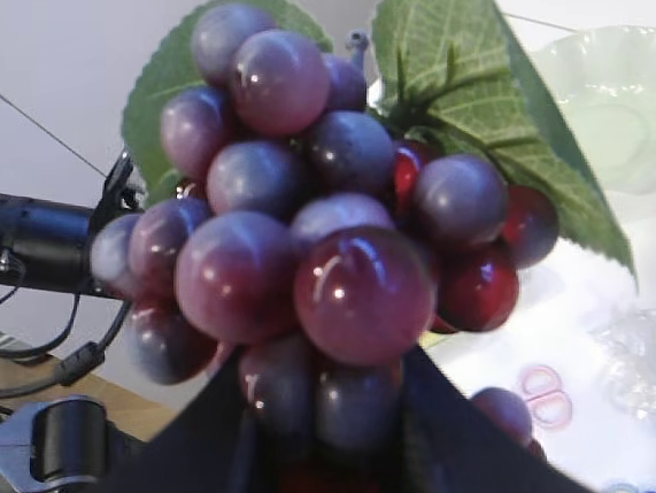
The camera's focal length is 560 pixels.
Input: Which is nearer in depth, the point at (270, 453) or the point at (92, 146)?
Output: The nearer one is the point at (270, 453).
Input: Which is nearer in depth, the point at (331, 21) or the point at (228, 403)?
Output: The nearer one is the point at (228, 403).
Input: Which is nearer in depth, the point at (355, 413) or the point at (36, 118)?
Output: The nearer one is the point at (355, 413).
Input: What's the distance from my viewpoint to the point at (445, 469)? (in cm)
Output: About 7 centimetres.
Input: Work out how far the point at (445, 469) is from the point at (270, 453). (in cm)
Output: roughly 3 centimetres
